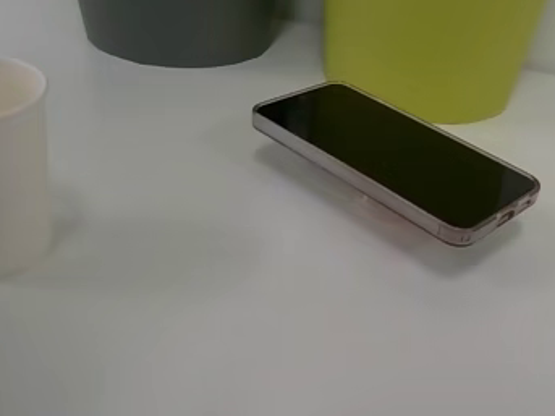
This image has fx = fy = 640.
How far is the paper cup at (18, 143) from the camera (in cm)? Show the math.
Real size ≈ 9.8 cm
Endpoints: (18, 60), (18, 272)
Size in the image = 272 - 60 = 212 px
Distance = focal length × real size / size in the image = 640 × 9.8 / 212 = 29.6 cm
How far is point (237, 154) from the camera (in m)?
0.410
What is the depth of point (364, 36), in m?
0.453
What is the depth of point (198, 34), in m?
0.490
